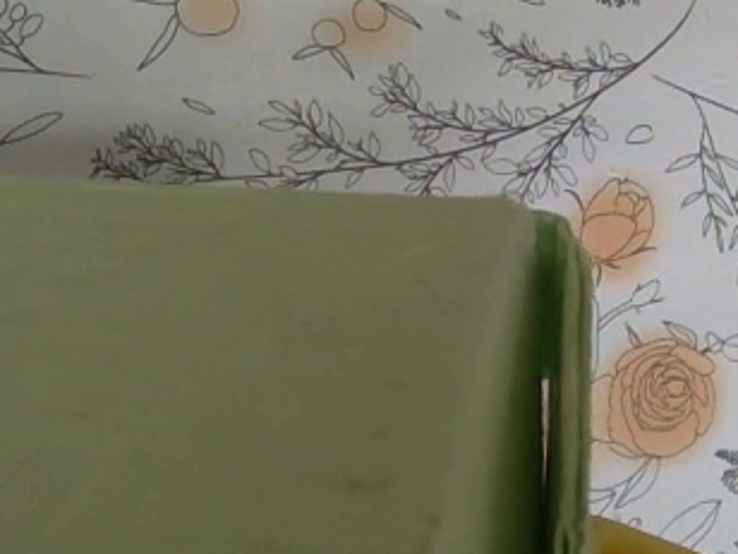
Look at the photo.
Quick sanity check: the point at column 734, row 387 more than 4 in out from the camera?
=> yes
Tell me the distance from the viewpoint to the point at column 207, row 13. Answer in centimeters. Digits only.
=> 17.8
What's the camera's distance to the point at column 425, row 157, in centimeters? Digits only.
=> 18.7
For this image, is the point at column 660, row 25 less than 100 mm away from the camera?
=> no
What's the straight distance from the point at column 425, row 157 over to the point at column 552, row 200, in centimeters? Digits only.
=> 2.9
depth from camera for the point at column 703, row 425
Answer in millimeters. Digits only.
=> 202
